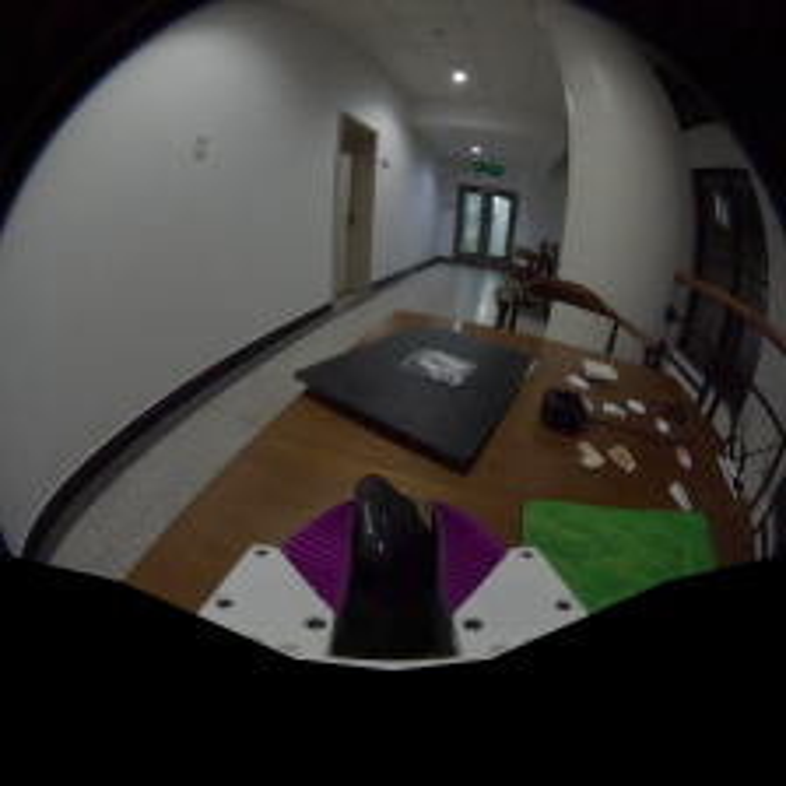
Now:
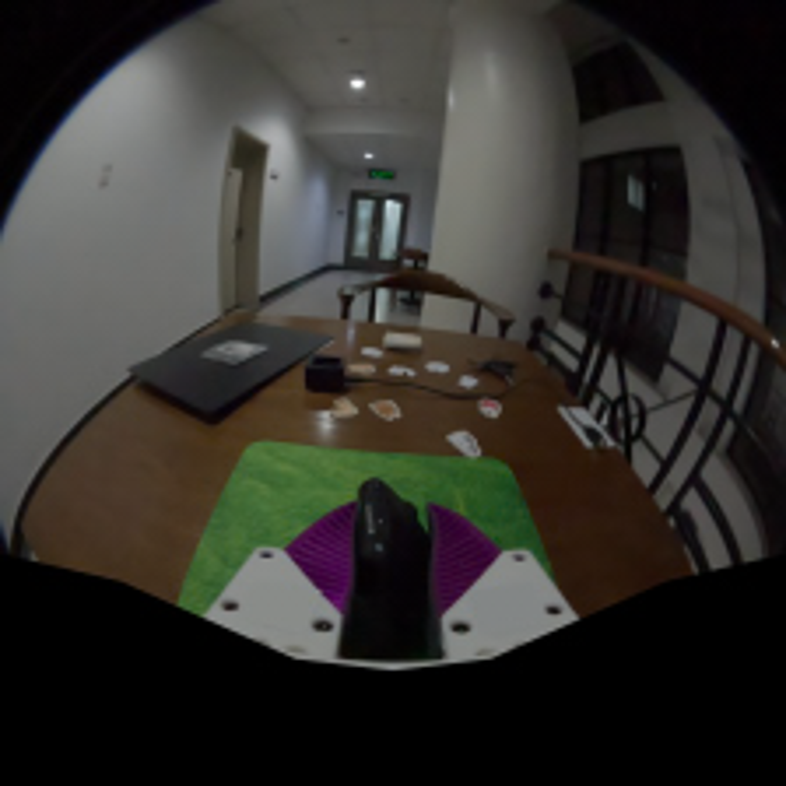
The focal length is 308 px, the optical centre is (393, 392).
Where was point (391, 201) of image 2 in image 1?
[499, 197]
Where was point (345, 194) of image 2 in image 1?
[453, 187]
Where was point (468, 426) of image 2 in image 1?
[678, 477]
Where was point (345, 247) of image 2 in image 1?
[454, 240]
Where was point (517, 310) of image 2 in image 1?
[650, 333]
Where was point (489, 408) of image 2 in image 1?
[684, 458]
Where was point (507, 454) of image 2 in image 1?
[701, 507]
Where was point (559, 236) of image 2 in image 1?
[682, 260]
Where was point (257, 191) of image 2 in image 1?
[369, 178]
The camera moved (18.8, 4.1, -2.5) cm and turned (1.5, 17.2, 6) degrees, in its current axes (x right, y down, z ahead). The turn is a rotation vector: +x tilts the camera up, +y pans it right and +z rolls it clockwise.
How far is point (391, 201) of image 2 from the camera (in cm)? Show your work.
In image 1: (499, 197)
Lens distortion: too large to triangulate
Depth by eye ≈ 559.0 cm
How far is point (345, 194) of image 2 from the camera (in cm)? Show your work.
In image 1: (453, 187)
Lens distortion: too large to triangulate
Depth by eye ≈ 551.3 cm
